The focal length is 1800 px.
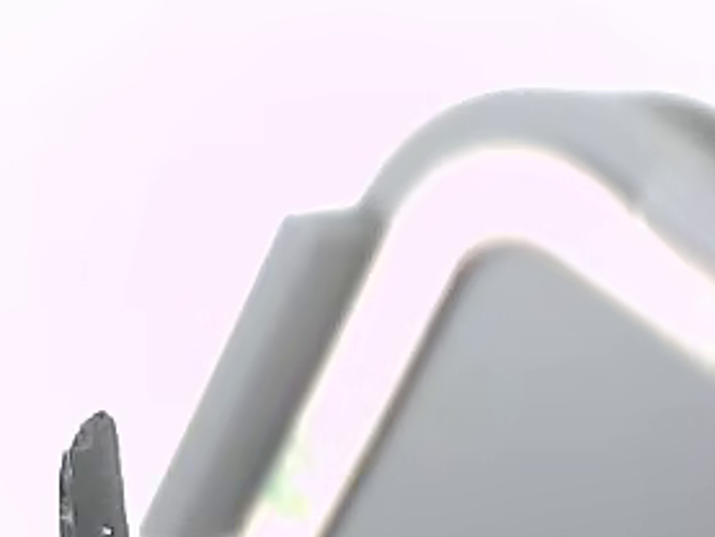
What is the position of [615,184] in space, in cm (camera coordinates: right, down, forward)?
(3.6, -1.2, 24.9)

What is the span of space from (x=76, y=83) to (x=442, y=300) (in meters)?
0.122

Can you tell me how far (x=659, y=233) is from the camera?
24.7 cm

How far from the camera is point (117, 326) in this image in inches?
13.91

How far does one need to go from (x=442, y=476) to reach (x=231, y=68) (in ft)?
0.340

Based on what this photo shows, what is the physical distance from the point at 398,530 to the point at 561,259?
0.051 m

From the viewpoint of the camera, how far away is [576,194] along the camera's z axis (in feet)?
0.830

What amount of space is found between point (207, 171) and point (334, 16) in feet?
0.131

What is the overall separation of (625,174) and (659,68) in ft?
0.182

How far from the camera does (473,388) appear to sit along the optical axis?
0.264 m

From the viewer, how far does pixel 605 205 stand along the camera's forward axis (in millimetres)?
251

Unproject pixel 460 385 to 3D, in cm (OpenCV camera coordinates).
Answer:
(1.5, 1.7, 26.5)

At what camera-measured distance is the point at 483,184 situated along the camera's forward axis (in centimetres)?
26.0

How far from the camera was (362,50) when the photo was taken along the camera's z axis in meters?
0.323

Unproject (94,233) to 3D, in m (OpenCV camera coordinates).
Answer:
(-0.053, -0.007, 0.354)

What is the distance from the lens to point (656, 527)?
25.2 centimetres

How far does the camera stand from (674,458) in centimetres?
24.9
